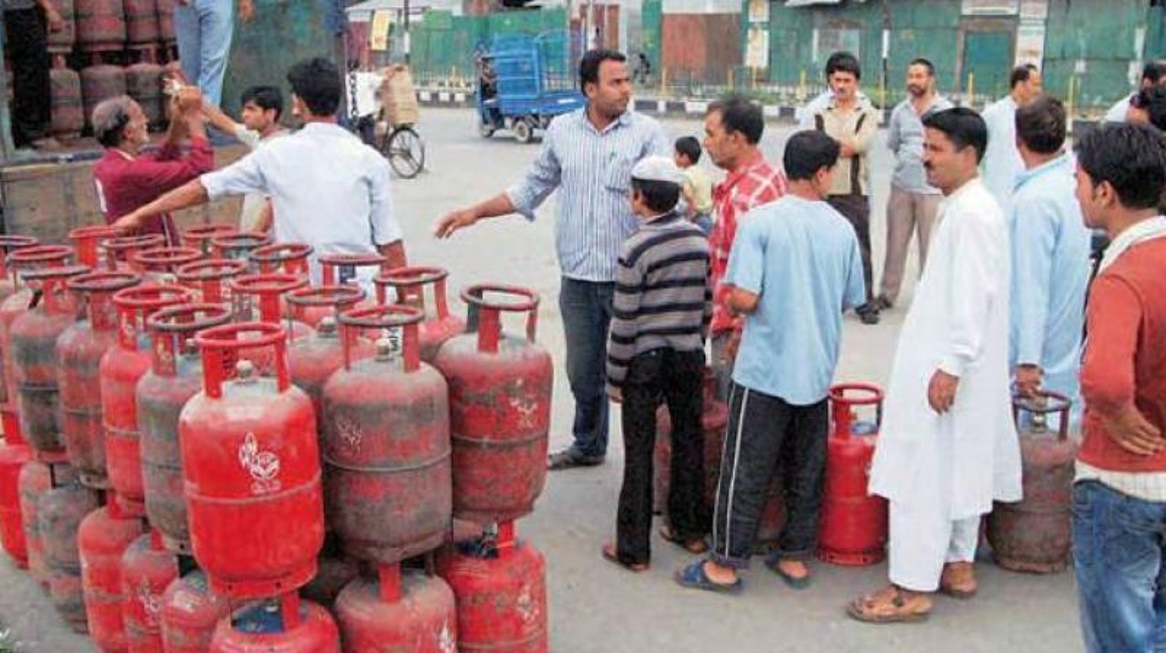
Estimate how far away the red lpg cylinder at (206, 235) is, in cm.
455.5
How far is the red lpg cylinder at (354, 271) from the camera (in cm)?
394.9
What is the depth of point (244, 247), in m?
4.328
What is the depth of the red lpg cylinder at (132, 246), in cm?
429.3
